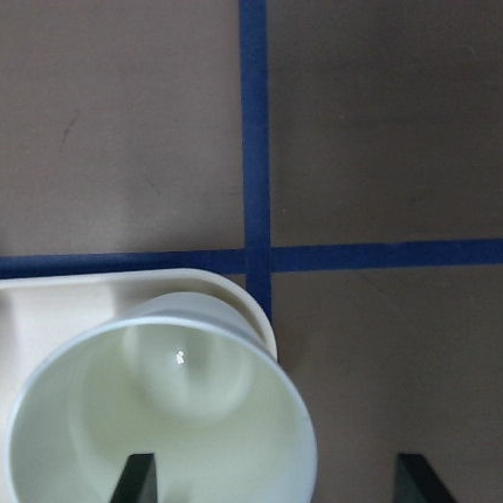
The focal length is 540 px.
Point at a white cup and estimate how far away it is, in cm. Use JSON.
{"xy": [176, 380], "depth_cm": 21.7}
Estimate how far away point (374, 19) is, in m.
0.193
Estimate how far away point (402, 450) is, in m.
0.225
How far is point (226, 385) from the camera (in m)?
0.217
